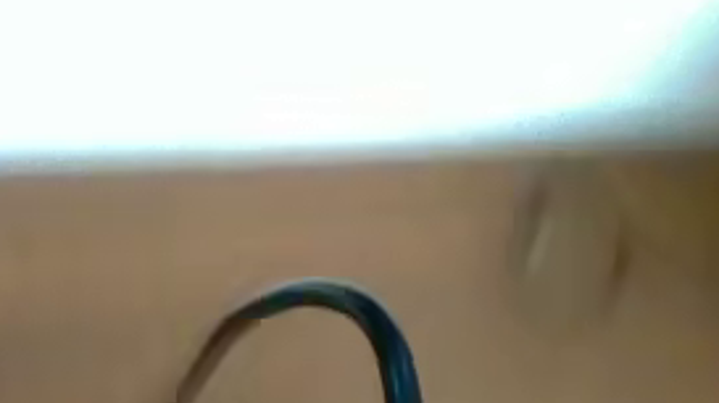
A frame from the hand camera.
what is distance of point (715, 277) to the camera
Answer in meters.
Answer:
0.934
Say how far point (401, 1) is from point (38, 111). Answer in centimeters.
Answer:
29.7
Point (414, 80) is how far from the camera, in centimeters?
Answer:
77.4
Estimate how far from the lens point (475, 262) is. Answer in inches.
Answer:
33.6
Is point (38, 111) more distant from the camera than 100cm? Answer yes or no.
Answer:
No.
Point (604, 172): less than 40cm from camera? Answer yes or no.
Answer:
No.
